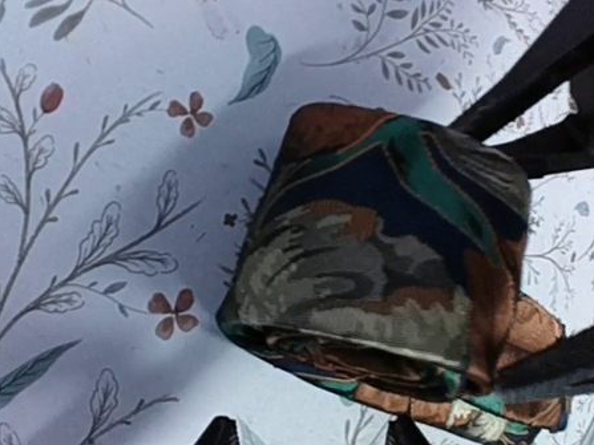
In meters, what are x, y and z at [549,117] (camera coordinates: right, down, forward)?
(0.148, -0.061, 0.233)

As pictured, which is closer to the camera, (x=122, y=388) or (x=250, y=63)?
(x=122, y=388)

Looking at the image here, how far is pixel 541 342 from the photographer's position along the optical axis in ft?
0.672

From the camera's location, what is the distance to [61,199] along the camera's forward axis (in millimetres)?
103

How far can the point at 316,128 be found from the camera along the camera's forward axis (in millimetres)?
109

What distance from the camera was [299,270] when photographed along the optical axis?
3.41 inches

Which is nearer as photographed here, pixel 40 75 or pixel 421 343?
pixel 421 343

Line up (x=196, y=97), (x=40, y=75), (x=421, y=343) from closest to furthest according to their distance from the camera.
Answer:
(x=421, y=343) → (x=40, y=75) → (x=196, y=97)

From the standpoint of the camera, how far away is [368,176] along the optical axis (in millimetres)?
98

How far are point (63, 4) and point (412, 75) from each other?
0.128 meters

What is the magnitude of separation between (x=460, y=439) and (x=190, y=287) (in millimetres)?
144

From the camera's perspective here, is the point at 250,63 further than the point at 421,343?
Yes

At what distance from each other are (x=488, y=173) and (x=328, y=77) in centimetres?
6.7

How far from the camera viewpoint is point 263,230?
3.84 inches

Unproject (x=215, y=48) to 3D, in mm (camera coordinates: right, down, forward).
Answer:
(-24, -51, 125)

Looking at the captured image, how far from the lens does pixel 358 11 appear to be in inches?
6.10

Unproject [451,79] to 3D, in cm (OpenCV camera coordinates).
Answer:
(6.7, -6.2, 18.2)

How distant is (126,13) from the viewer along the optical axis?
111 millimetres

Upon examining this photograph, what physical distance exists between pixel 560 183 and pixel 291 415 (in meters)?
0.204

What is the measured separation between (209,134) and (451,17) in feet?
0.437

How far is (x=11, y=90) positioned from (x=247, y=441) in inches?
4.66

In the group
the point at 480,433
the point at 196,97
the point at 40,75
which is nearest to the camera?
the point at 40,75

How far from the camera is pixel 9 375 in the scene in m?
0.093
